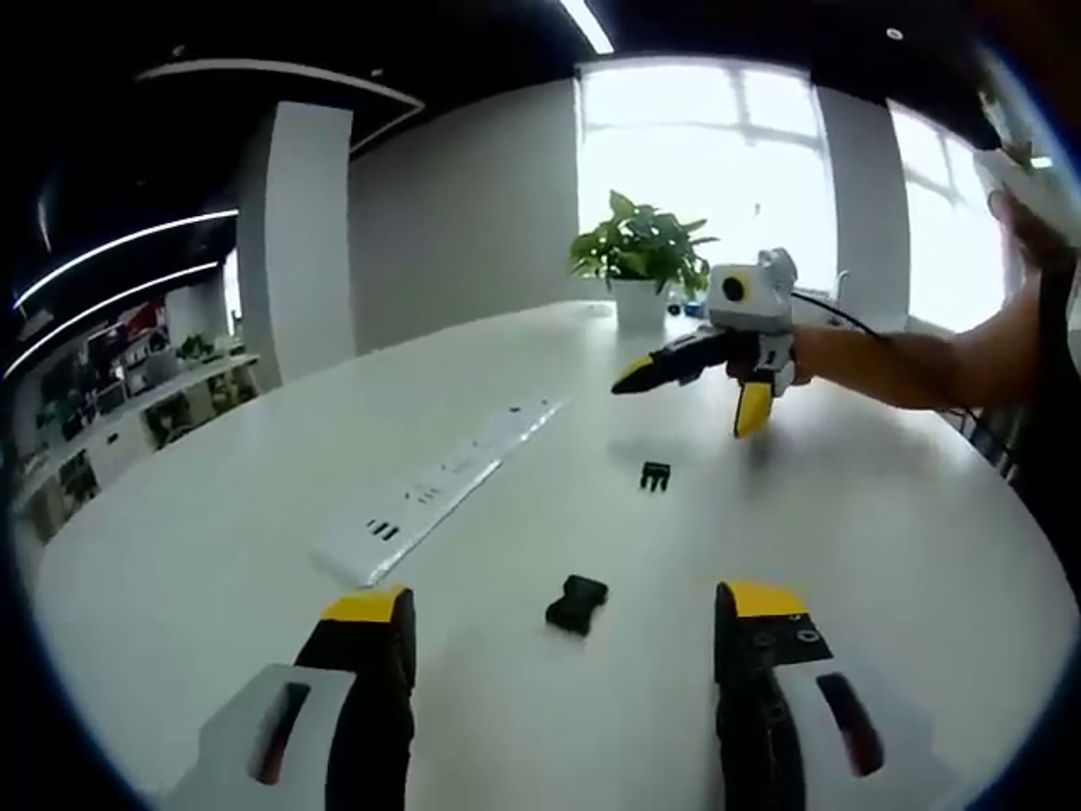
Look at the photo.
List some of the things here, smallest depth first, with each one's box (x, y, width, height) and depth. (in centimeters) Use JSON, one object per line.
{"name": "white plastic strip", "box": [312, 397, 250, 191], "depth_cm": 18.8}
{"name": "green potted plant", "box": [569, 191, 147, 138], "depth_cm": 74.2}

